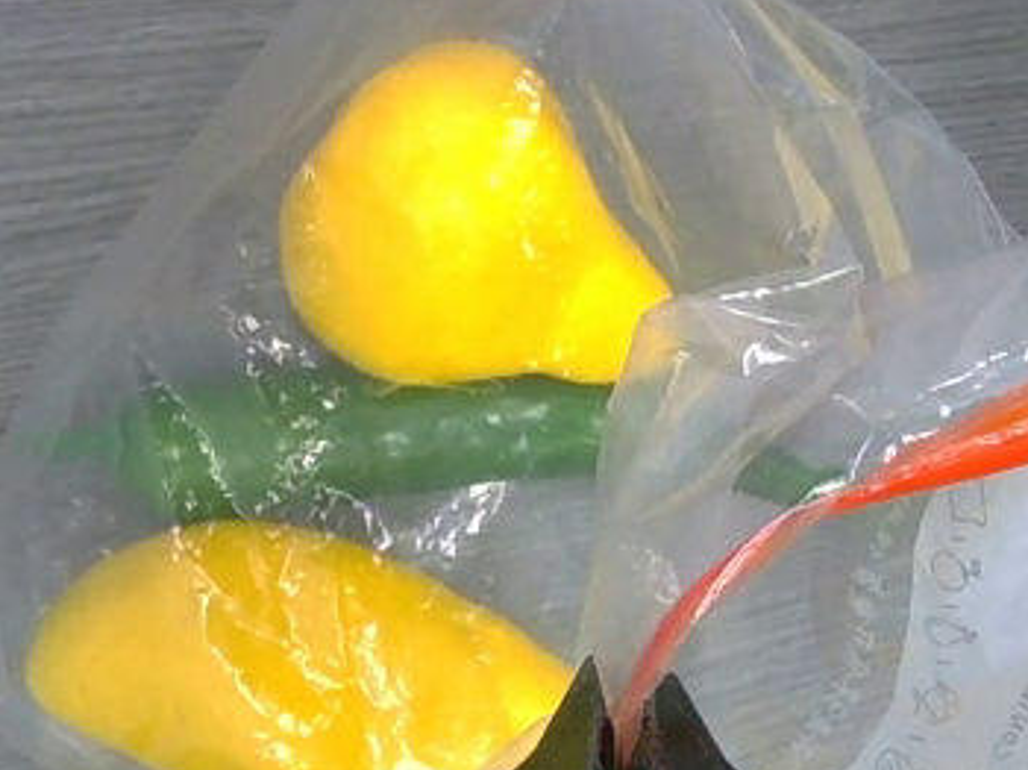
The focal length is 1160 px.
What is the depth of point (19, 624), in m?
0.259
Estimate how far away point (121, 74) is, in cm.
26.6
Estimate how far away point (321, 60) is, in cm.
27.9
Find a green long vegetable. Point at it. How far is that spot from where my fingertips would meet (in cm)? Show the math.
Where the fingertips would meet: pixel (631, 697), depth ≈ 14.9 cm
Green long vegetable: pixel (227, 448), depth ≈ 25.8 cm
Ahead = object depth − fingertip depth = 25.8 − 14.9 = 10.9 cm
Right of the fingertips ≈ -9.3 cm
Down from the fingertips ≈ -4.2 cm
Straight-line distance = √(ahead² + right² + down²) = √(10.9² + (-9.3)² + (-4.2)²) = 14.9 cm
